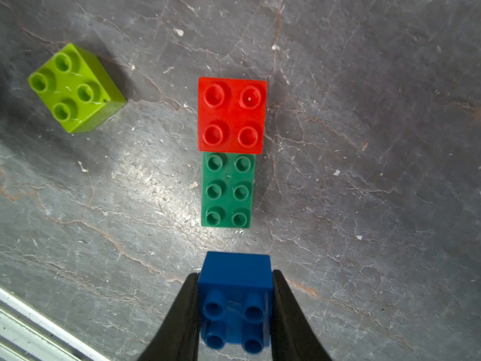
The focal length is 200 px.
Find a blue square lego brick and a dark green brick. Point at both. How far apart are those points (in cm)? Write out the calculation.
Blue square lego brick: at (236, 280), depth ≈ 8.7 cm
Dark green brick: at (228, 168), depth ≈ 11.7 cm
Difference in the image plane ≈ 4.6 cm
Depth difference = 11.7 - 8.7 = 3.0 cm
Straight-line distance = √(difference in the image plane² + depth difference²) = √(4.6² + 3.0²) = 5.5 cm
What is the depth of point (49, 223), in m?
0.145
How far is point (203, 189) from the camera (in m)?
0.120
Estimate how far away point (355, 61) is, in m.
0.127
